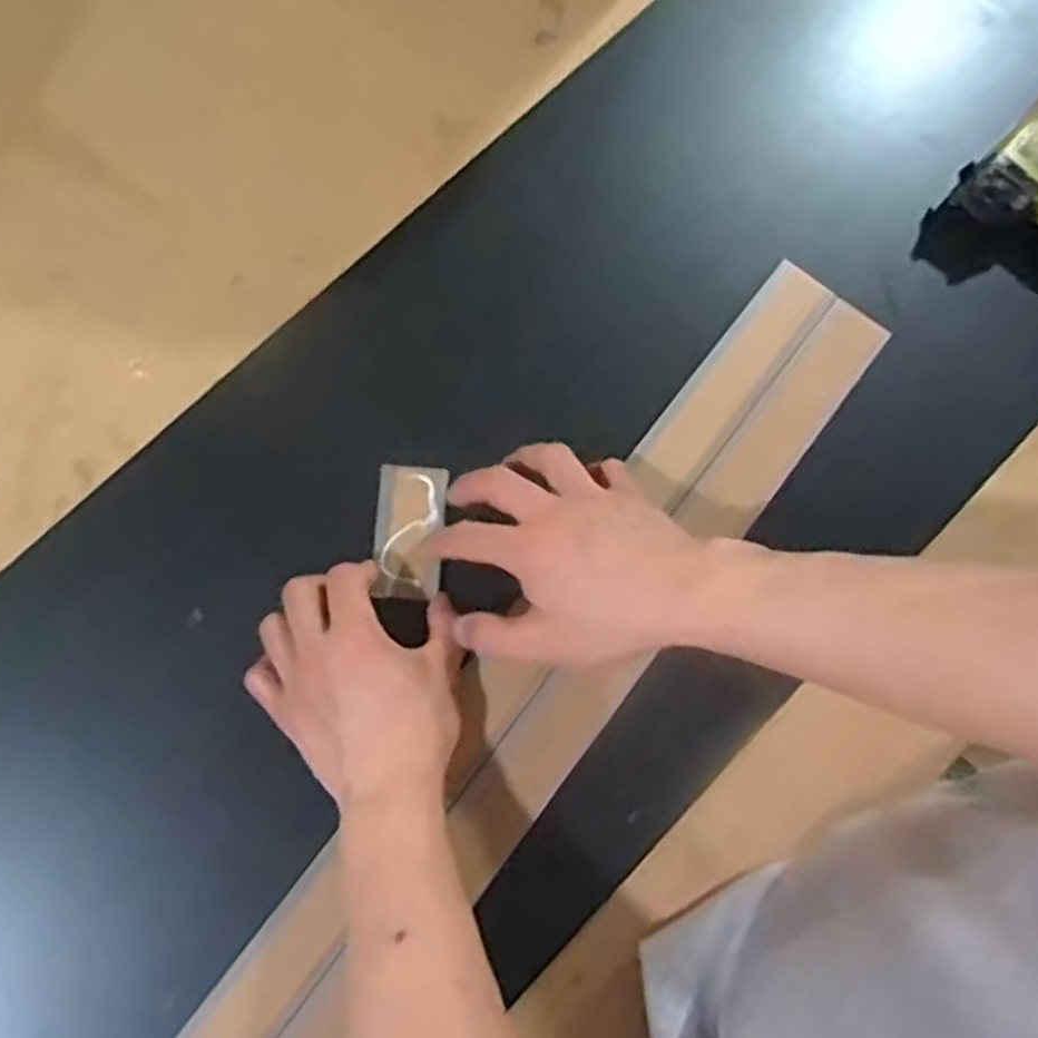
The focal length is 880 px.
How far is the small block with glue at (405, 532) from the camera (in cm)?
52.4
